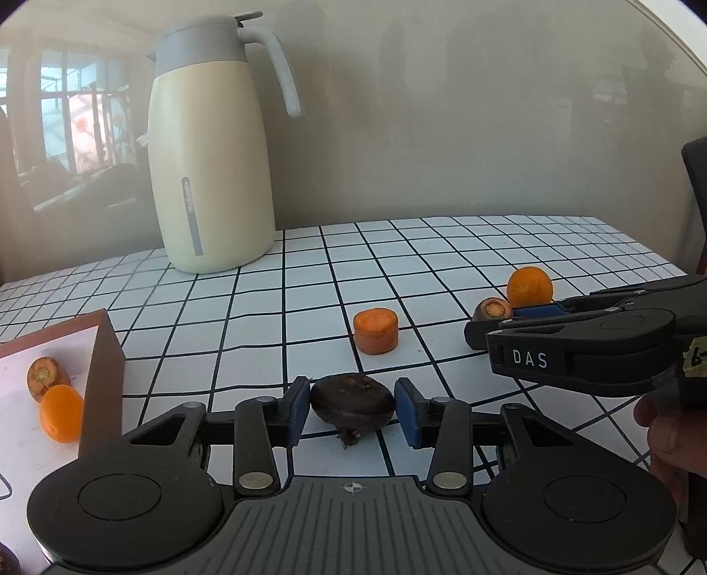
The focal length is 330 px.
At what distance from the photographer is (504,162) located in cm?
44.8

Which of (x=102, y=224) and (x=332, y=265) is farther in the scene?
(x=102, y=224)

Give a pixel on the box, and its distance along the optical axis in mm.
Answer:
(103, 354), 161 mm

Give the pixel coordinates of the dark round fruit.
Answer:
(352,401)

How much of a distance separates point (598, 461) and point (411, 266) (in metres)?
0.28

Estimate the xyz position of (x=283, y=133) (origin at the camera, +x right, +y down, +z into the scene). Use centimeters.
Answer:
(-9.2, -22.3, 38.1)

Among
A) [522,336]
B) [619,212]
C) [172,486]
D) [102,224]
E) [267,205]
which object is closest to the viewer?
[172,486]

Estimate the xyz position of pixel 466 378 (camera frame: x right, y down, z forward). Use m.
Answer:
(0.070, 0.045, 0.193)

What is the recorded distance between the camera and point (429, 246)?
1.198 feet

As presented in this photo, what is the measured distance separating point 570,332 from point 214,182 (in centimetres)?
29.9

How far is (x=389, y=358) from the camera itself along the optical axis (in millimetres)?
211

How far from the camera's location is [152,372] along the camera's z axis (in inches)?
7.83

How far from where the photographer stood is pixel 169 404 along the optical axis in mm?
175

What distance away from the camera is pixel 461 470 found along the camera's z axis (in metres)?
0.07

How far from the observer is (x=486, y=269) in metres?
0.32

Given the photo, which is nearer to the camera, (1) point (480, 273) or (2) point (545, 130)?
(1) point (480, 273)

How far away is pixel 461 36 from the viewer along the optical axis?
1.107ft

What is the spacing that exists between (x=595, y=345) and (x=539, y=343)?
0.086ft

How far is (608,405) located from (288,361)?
0.21m
